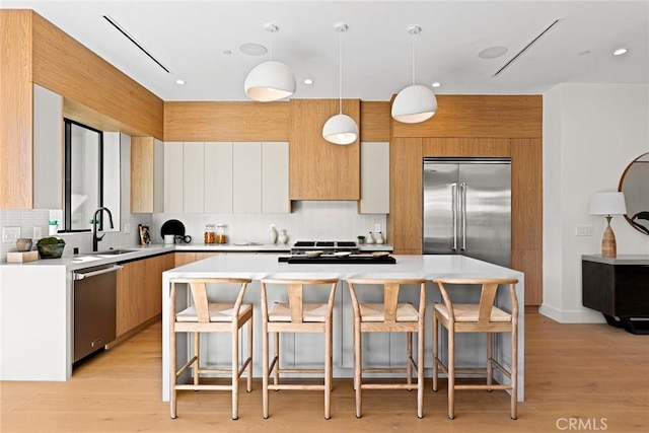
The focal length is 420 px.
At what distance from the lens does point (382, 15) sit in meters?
3.11

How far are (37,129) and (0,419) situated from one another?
1.94 m

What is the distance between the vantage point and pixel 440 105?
516cm

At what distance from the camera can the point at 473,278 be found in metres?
2.66

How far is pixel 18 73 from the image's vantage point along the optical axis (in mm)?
2979

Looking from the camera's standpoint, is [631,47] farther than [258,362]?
Yes

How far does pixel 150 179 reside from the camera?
5211 millimetres

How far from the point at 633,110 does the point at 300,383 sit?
4764 millimetres

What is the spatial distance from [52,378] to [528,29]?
4.54 meters

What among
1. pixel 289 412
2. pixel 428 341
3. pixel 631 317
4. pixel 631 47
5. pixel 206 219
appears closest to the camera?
pixel 289 412

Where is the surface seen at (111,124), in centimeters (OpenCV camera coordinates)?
(-223, -97, 437)

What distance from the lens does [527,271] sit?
5.18 meters

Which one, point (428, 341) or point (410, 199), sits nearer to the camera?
point (428, 341)

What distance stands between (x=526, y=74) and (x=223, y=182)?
3.77 m

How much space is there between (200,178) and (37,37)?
262cm

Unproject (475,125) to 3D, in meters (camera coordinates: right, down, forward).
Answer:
(1.86, -1.13, 5.16)

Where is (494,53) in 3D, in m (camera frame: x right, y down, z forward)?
(1.55, -1.49, 3.82)

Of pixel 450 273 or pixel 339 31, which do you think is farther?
pixel 339 31

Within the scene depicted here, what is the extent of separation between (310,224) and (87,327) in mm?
3028

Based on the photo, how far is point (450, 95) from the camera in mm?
5145

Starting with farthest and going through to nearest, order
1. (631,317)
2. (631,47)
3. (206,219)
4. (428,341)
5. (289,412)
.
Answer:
(206,219), (631,317), (631,47), (428,341), (289,412)

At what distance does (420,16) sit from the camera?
3.12 m

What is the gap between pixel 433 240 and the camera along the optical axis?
5.09 metres
